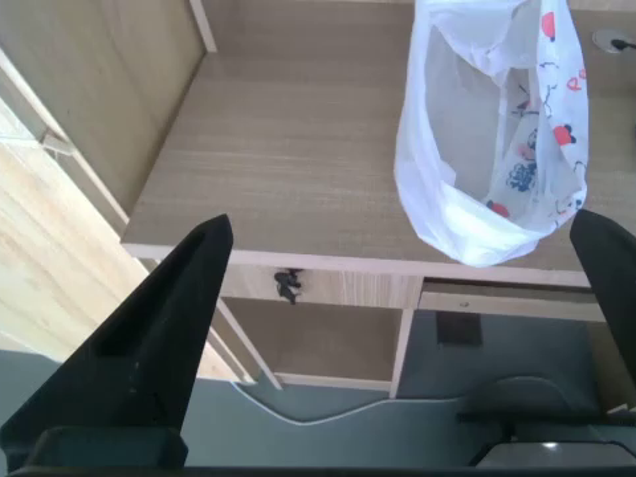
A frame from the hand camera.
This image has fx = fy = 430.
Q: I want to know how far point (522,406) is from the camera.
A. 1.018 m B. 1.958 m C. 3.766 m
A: A
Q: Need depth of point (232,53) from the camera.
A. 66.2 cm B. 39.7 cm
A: A
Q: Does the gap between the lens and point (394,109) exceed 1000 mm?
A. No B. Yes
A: A
